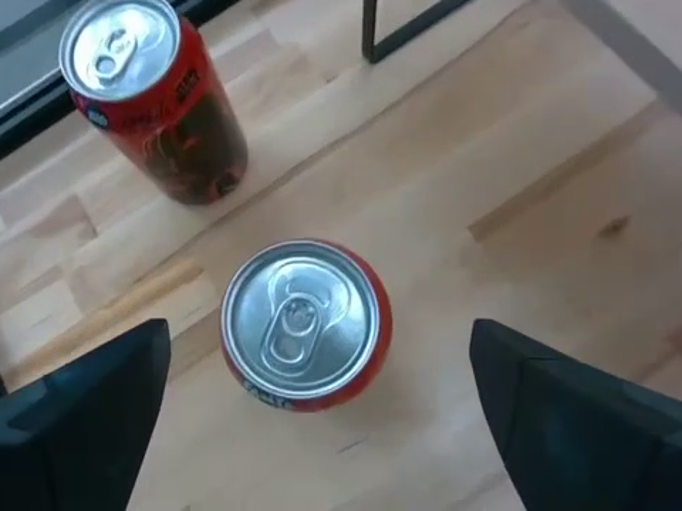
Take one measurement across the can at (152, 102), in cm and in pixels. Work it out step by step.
Real size ≈ 5.9 cm
Edges: (115, 142), (205, 46)
Size in the image = √((205 - 115)² + (142 - 46)²) = 132 px
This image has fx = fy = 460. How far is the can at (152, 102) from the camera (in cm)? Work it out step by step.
Depth = focal length · real size / size in the image = 460 · 5.9 / 132 = 20.6 cm
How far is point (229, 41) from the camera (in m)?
0.329
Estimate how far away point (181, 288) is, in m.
0.294
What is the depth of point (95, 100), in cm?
18.9
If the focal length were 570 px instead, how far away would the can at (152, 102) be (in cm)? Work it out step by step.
Depth = focal length · real size / size in the image = 570 · 5.9 / 132 = 25.5 cm
